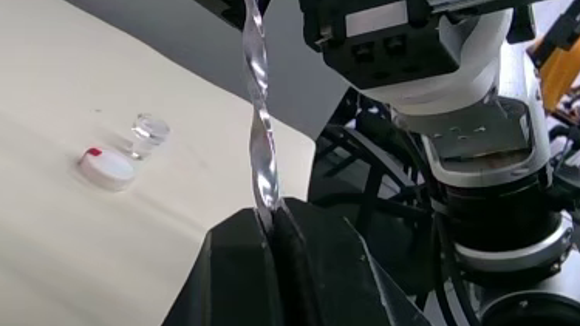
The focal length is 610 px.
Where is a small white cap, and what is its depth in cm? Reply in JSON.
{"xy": [105, 167], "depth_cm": 42.6}
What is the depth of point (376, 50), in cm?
17.6
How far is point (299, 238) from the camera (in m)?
0.077
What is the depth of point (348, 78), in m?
0.193
